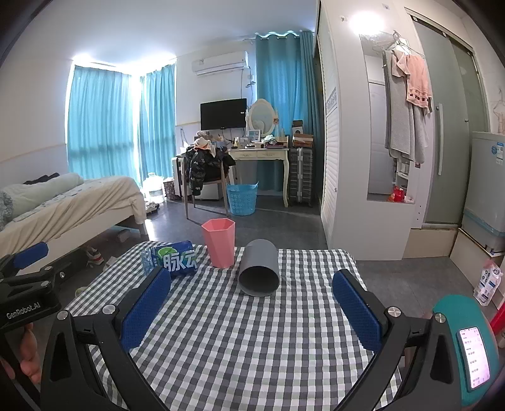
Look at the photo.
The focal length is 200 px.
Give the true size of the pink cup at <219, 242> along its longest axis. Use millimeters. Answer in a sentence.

End to end, the pink cup at <219, 242> spans about 112 mm.

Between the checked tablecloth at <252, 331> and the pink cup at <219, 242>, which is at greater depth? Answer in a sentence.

From the camera's viewpoint, the farther of the checked tablecloth at <252, 331> and the pink cup at <219, 242> is the pink cup.

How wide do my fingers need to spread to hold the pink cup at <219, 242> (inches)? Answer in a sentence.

The estimated width of the pink cup at <219, 242> is 2.4 in.

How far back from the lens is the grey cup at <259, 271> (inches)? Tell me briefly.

The grey cup at <259, 271> sits 15.1 in from the camera.

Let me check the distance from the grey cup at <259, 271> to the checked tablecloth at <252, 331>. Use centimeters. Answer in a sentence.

distance from the grey cup at <259, 271> to the checked tablecloth at <252, 331> is roughly 14.4 cm

